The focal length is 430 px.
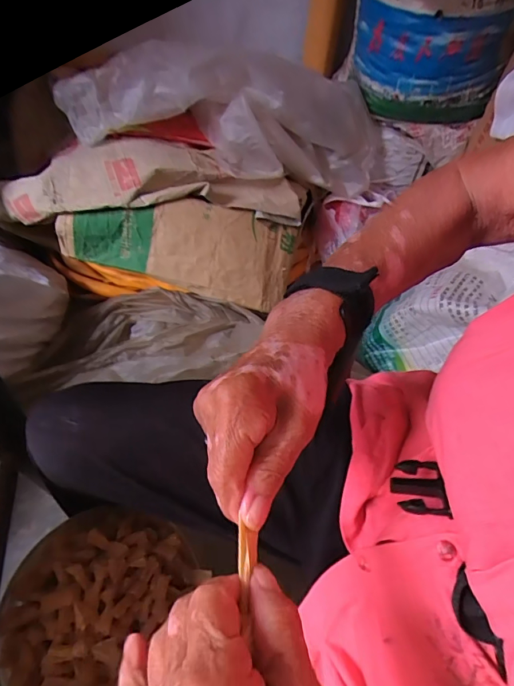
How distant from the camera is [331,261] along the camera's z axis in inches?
11.92

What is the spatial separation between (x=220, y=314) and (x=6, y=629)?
63.0 centimetres

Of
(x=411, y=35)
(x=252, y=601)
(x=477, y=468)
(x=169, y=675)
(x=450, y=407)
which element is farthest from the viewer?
(x=411, y=35)

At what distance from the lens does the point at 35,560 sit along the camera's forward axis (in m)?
0.527

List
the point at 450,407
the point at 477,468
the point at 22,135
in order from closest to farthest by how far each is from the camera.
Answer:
the point at 477,468 → the point at 450,407 → the point at 22,135

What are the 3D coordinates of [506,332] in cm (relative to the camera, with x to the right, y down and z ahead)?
(15.2, -0.6, 25.9)

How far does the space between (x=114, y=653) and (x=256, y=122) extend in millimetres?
890

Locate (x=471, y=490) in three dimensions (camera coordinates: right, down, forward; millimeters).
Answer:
(110, 76, 219)

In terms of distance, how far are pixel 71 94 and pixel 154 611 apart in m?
0.988

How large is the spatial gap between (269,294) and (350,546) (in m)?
0.660

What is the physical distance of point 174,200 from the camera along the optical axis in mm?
891

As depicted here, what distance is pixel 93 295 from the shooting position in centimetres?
106.3

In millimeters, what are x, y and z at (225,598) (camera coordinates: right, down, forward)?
(-13, 109, 181)

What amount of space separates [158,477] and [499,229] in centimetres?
34.6

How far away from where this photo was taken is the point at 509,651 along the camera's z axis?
0.179 m

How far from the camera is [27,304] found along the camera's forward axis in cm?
89.2

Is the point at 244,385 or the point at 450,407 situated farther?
the point at 450,407

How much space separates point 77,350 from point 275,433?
921mm

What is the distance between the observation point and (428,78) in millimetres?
858

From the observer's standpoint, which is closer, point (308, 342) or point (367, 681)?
point (308, 342)

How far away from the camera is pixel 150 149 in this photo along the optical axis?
940mm

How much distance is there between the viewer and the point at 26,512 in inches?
30.10
